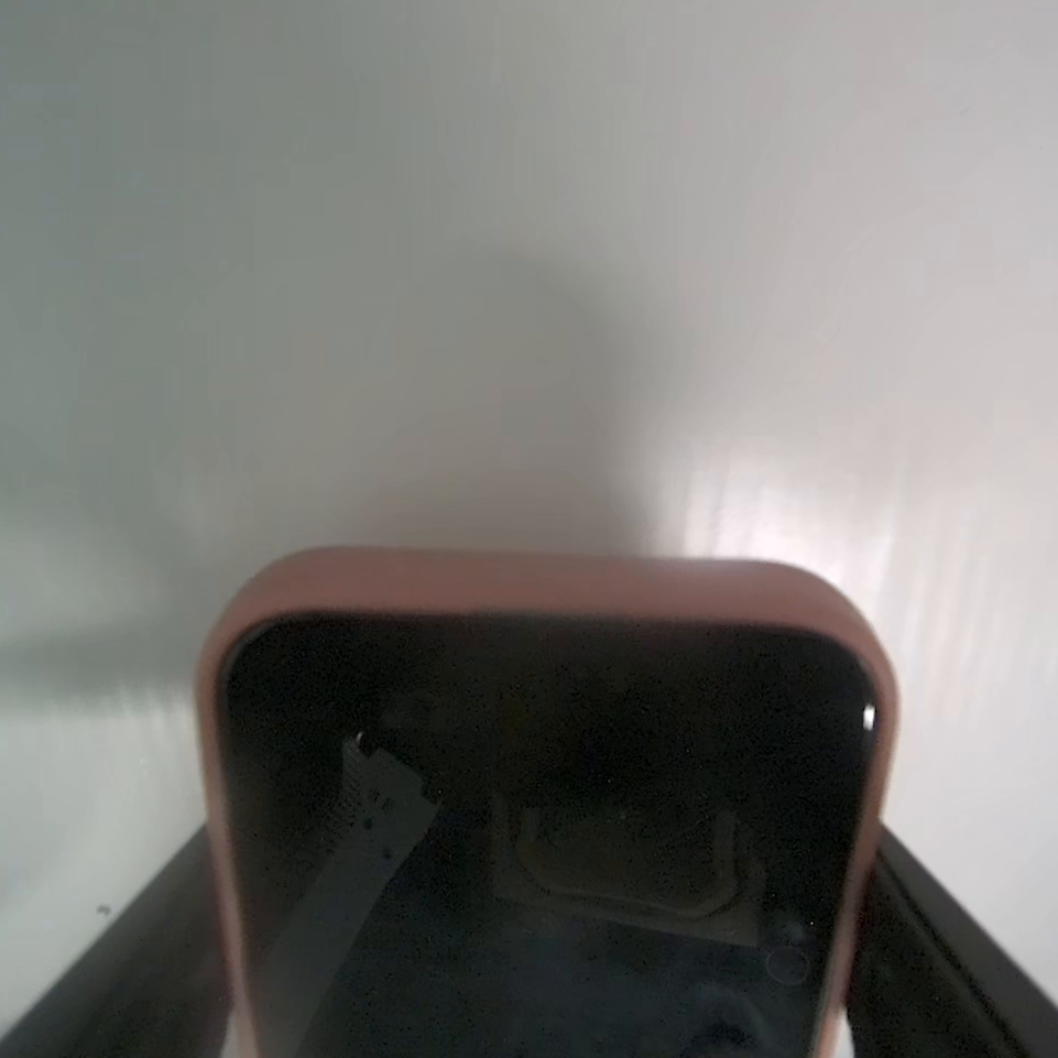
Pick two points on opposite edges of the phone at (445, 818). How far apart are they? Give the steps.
Real span ≈ 6.9 cm
Endpoints: (208, 818), (876, 818)
Apparent span = 876 − 208 = 668 px
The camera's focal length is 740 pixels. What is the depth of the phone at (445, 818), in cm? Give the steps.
Distance = focal length × real span ÷ apparent span = 740 × 6.9 ÷ 668 = 7.6 cm
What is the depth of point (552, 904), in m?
0.081
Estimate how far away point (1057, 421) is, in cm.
11.5
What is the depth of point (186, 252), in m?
0.085
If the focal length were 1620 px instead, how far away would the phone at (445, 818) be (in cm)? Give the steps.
Distance = focal length × real span ÷ apparent span = 1620 × 6.9 ÷ 668 = 16.7 cm
